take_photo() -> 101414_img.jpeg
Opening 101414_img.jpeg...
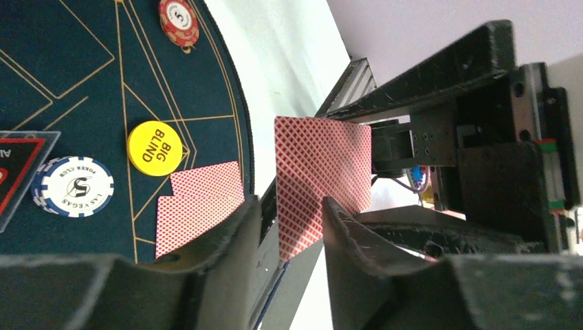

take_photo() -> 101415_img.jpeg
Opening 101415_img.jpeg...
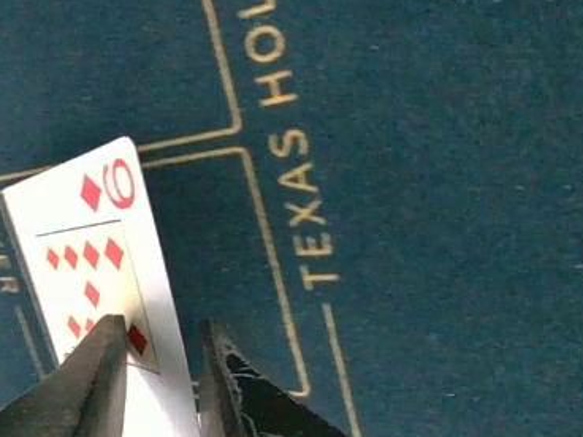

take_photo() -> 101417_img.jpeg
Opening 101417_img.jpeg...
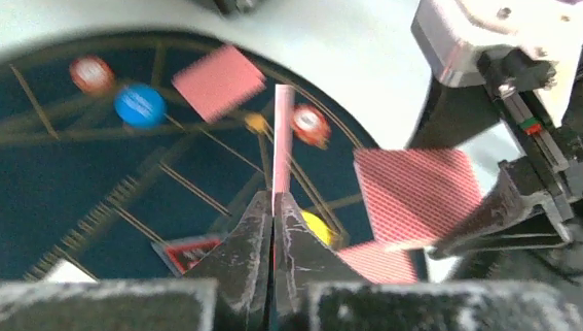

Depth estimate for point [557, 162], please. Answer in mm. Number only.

194

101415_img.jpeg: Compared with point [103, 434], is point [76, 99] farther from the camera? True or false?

True.

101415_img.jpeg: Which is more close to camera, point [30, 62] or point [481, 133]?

point [481, 133]

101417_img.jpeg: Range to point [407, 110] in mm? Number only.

559

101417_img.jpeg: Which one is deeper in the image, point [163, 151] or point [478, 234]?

point [163, 151]

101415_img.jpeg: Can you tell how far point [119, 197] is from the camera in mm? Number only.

144

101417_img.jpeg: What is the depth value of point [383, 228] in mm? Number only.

268

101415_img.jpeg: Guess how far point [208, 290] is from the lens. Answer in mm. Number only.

162

